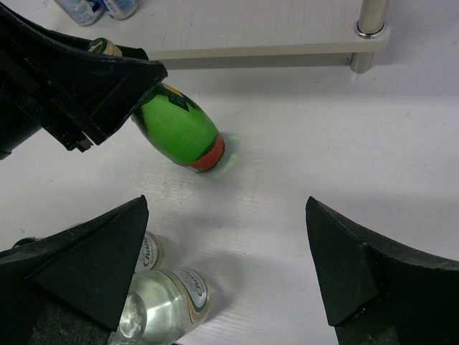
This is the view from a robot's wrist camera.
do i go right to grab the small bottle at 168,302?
no
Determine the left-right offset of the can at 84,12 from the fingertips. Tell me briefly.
Just about 0.209 m to the left.
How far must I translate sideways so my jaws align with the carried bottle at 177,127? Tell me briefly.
About 0.053 m to the left, I think.
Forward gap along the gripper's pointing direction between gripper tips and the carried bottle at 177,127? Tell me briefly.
0.130 m in the pointing direction.
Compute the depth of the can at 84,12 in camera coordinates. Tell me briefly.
The camera is 0.392 m from the can at 84,12.
